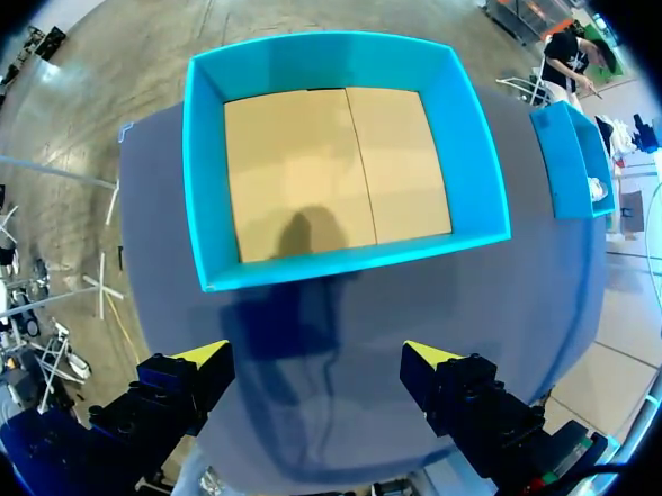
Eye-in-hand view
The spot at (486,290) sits 40.4 cm from the camera.
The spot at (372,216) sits 36.5 cm from the camera.
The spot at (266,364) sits 35.9 cm from the camera.
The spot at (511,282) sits 41.4 cm from the camera.
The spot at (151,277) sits 32.8 cm from the camera.
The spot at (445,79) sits 27.4 cm from the camera.
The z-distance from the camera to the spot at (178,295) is 33.6 cm.
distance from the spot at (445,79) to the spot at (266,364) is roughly 55.6 cm
